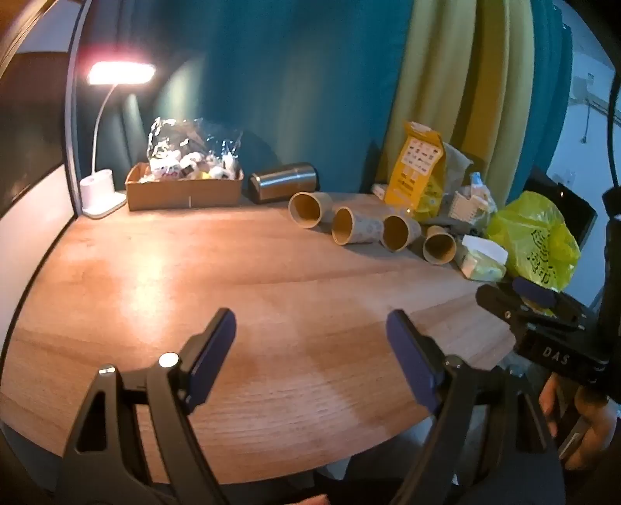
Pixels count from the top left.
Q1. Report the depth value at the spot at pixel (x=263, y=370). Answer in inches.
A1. 8.9 inches.

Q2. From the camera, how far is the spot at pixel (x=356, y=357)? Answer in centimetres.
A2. 26.2 centimetres.

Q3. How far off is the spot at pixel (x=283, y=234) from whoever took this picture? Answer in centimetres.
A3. 44.9 centimetres.

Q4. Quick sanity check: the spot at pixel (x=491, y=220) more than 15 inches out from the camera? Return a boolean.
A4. True

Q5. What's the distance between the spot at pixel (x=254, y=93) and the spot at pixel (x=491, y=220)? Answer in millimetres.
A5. 677 millimetres.

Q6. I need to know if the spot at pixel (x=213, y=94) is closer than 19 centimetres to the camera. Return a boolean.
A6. False

